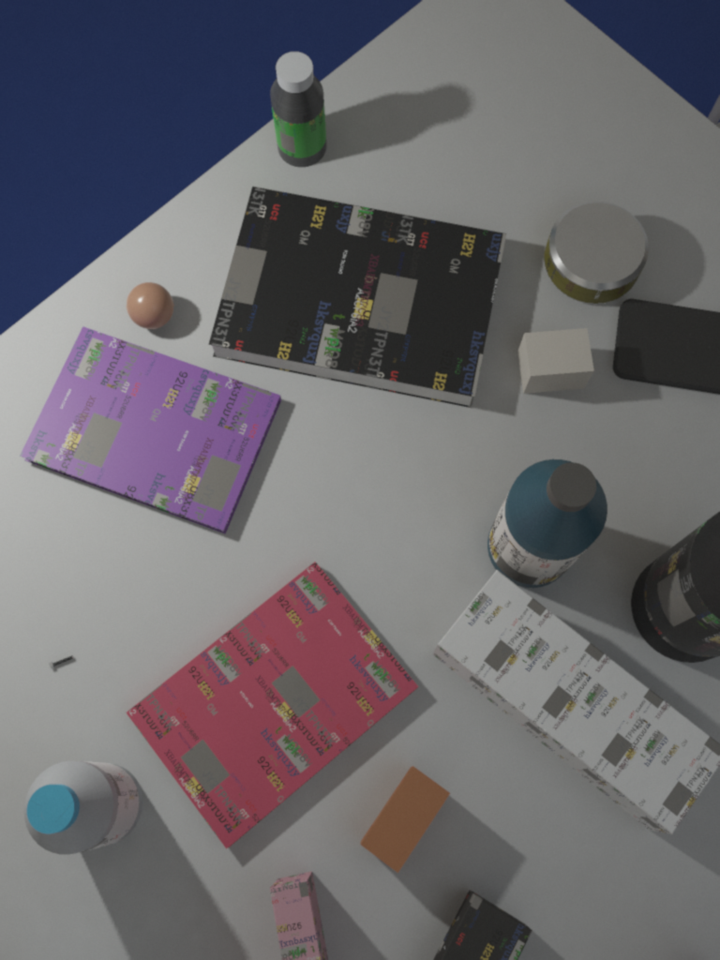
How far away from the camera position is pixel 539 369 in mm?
832

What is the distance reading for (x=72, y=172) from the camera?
174.7 centimetres

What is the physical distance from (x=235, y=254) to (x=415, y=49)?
0.28 meters

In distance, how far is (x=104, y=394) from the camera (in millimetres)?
855

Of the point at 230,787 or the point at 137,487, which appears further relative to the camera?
the point at 137,487

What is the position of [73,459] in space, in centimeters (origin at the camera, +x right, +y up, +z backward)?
(-23.6, 1.7, -83.9)

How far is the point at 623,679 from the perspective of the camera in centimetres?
73.8

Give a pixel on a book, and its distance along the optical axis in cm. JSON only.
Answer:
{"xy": [152, 428], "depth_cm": 84.6}

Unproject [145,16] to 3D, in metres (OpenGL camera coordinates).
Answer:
(-0.386, 0.836, -1.838)

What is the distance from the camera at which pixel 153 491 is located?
831mm

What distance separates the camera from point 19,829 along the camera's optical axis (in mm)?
770

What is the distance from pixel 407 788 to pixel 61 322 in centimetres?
49.0

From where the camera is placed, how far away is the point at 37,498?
84.4 cm

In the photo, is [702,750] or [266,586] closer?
[702,750]

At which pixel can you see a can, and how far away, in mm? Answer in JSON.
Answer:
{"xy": [595, 252], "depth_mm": 867}

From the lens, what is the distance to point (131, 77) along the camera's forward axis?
1.80m

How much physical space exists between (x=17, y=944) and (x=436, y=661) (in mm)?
373

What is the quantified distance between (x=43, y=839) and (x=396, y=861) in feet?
0.79

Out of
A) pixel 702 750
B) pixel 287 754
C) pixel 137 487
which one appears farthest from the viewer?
pixel 137 487
